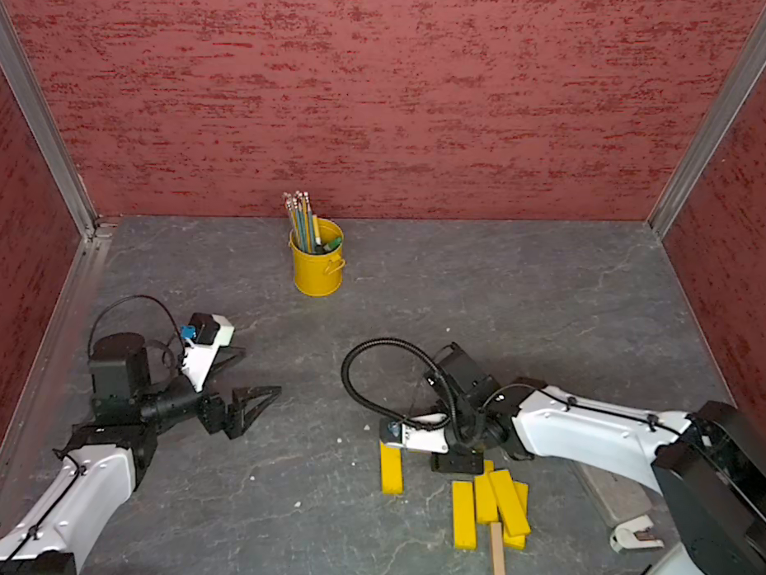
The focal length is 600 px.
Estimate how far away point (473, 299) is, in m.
1.12
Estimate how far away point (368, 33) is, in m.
0.94
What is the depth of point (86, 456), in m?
0.59
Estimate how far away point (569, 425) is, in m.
0.59
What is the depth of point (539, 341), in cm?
106.0
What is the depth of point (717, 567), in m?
0.48
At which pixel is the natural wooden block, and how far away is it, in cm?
(497, 538), 82.6 cm
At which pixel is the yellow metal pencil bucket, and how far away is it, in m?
(317, 271), 1.061 m
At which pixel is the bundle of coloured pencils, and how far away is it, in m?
(303, 224), 1.040 m
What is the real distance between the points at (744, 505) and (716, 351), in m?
0.73
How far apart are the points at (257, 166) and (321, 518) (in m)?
0.65
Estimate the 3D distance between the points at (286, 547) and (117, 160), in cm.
77.4
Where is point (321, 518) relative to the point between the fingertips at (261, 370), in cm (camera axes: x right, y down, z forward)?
8.1, 21.7, 3.1
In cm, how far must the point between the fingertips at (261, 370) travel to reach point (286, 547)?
25.0
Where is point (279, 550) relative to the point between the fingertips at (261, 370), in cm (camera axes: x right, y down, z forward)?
2.5, 25.1, 0.4
